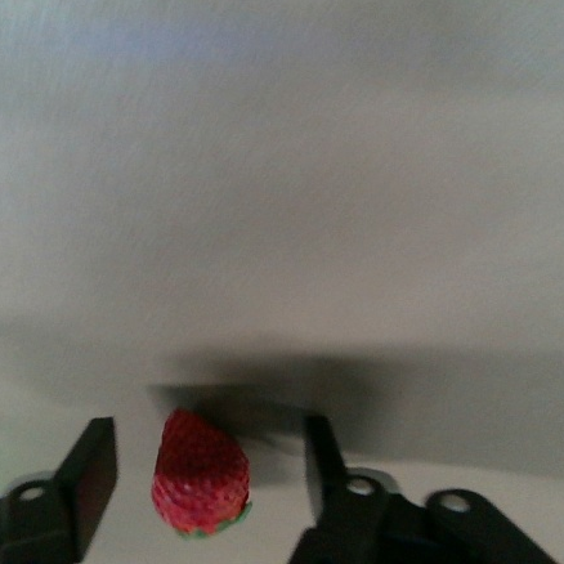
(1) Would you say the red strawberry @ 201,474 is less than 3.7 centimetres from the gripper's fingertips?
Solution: yes
